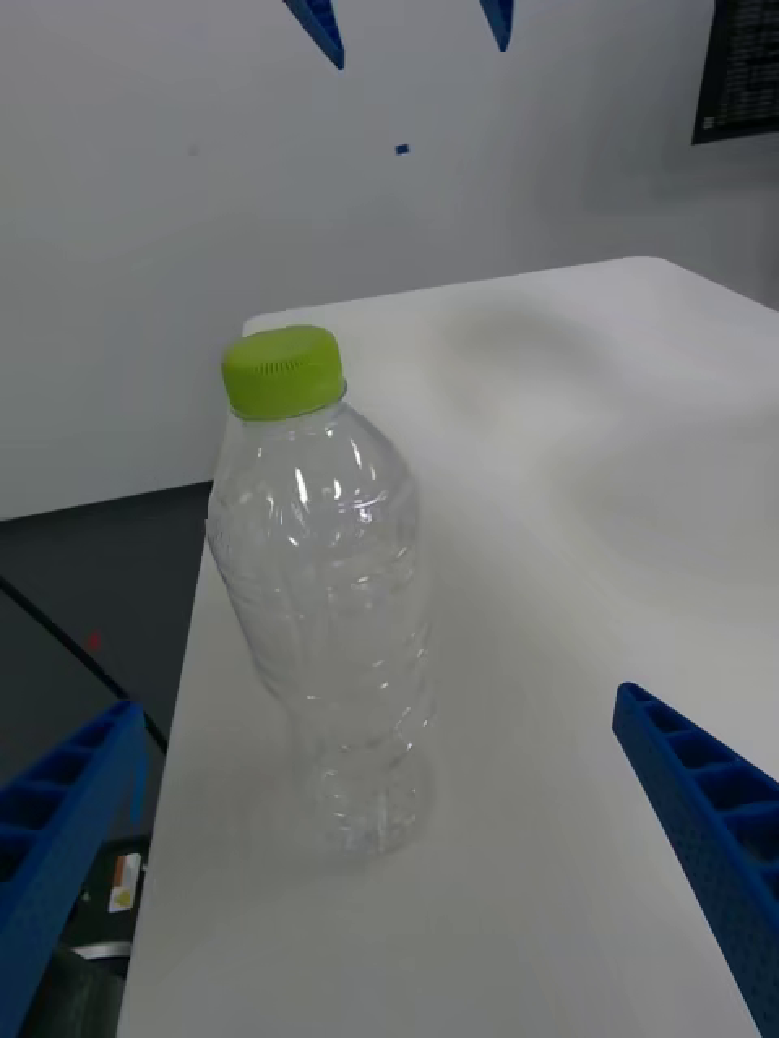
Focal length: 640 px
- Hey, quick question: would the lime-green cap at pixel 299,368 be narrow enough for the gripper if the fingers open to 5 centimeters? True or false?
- True.
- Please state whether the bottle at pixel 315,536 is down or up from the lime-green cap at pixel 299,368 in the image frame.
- Down.
